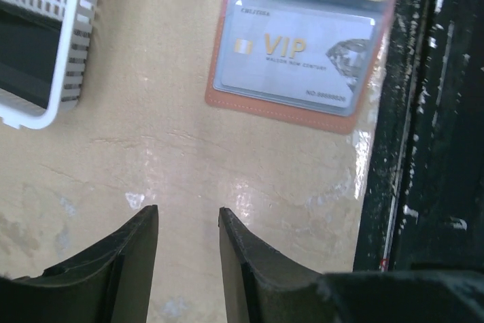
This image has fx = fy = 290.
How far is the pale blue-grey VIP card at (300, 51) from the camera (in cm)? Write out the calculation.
Real size ≈ 9.4 cm
Opposite edges: (222, 38), (368, 64)
Size in pixels = √((368 - 222)² + (64 - 38)²) = 148 px
Distance from the camera = focal length × real size / size in pixels = 290 × 9.4 / 148 = 18.4 cm
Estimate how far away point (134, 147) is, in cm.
23.9
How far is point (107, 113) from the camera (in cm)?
23.6
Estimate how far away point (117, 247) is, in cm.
9.1
